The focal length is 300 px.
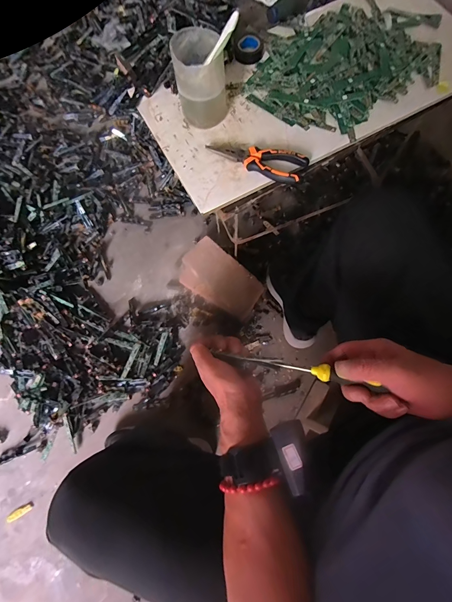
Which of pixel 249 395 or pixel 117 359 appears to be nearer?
pixel 249 395

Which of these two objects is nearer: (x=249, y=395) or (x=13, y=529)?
(x=249, y=395)

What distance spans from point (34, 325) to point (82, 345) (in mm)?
133

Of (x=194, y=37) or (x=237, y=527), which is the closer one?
(x=237, y=527)

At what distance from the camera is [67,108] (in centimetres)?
101.0

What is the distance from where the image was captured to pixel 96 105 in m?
1.020

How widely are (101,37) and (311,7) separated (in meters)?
0.918

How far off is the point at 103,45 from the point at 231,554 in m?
1.506

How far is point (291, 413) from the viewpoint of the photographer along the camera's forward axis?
75.1cm

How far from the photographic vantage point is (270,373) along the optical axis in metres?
0.782

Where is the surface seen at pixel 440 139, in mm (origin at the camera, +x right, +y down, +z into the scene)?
(659, -498, 922)

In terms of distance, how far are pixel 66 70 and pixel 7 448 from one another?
1222mm

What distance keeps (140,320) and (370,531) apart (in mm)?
687

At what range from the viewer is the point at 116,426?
75.5cm

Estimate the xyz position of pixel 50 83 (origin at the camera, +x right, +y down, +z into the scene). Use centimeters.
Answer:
(-60.9, -75.7, 104.2)

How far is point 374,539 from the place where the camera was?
10.36 inches

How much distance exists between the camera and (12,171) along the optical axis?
0.940 m

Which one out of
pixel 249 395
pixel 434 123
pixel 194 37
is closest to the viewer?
pixel 249 395

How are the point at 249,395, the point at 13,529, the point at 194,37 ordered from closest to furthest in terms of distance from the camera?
the point at 249,395, the point at 194,37, the point at 13,529

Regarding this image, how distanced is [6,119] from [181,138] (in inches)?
35.93

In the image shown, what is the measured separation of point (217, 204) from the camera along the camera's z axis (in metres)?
0.453

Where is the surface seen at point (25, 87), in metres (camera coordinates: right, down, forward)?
(-0.697, -0.746, 1.043)

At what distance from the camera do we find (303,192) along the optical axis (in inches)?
37.22
